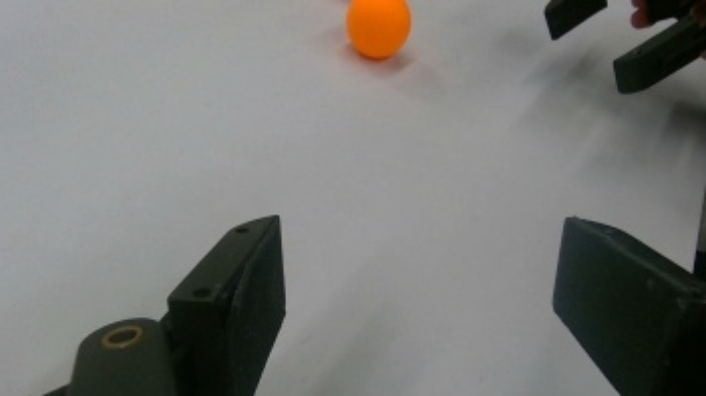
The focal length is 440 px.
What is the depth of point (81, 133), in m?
0.198
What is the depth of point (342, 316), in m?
0.167
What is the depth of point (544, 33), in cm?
34.7
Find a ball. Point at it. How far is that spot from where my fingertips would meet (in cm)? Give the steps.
Where the fingertips would meet: at (415, 249), depth: about 11.2 cm
Ball: at (379, 25), depth: about 25.6 cm
Ahead = object depth - fingertip depth = 25.6 - 11.2 = 14.4 cm
Right of the fingertips: about -0.8 cm
Down from the fingertips: about -12.9 cm
Straight-line distance = sqrt(ahead^2 + right^2 + down^2) = sqrt(14.4^2 + (-0.8)^2 + (-12.9)^2) = 19.3 cm
